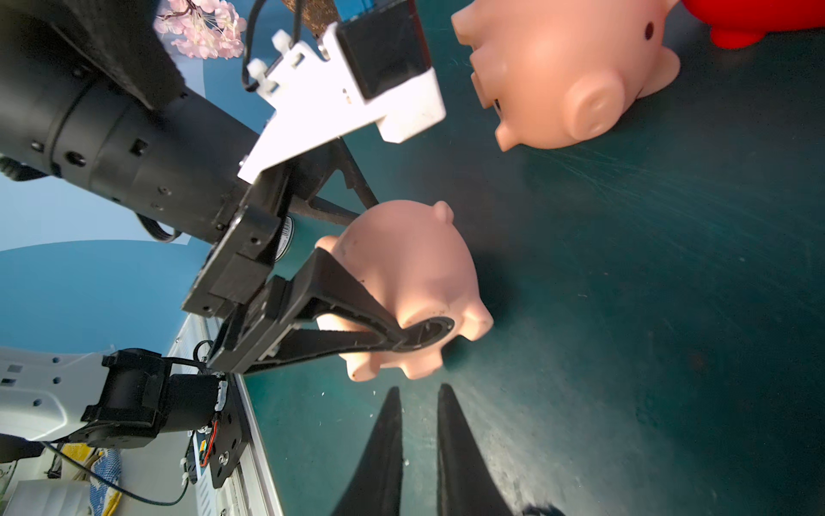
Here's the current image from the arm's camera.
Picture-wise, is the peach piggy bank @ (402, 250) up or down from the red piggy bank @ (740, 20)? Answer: Down
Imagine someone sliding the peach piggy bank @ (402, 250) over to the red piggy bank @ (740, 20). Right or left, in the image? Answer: Right
